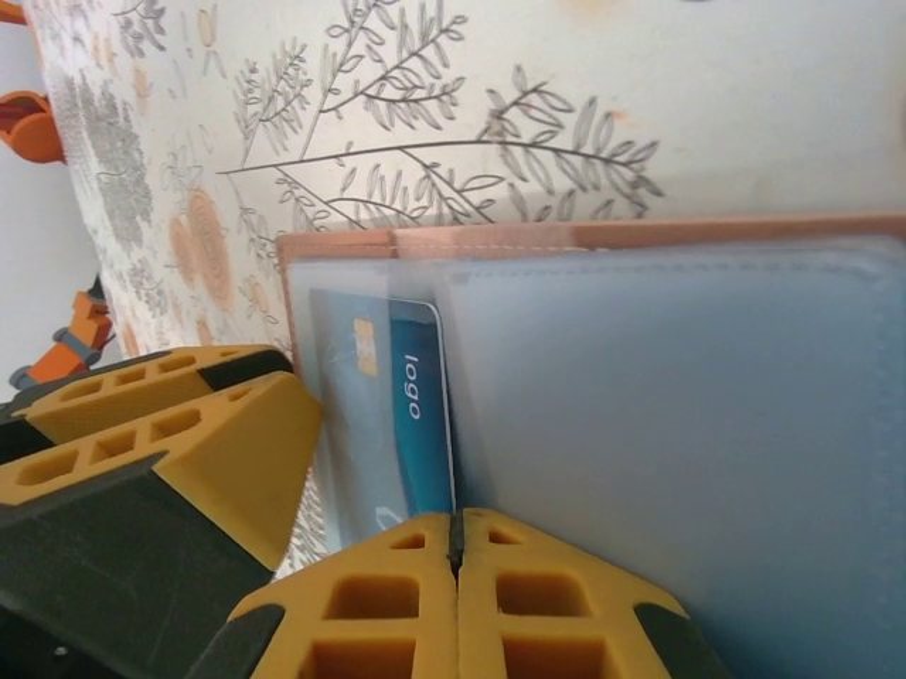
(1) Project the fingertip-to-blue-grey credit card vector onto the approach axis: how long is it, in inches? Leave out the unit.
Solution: 0.9
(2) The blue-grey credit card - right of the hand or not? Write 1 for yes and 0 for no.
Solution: 0
